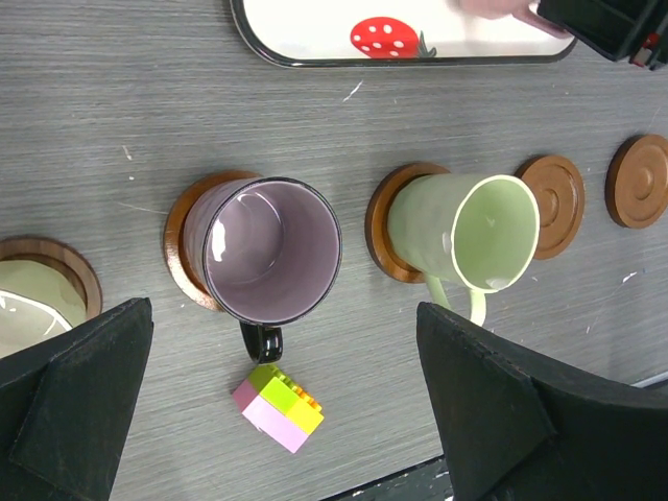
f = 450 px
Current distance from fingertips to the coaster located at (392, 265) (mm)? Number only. 273
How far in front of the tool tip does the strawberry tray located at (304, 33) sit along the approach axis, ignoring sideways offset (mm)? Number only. 267
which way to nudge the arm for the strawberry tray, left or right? right
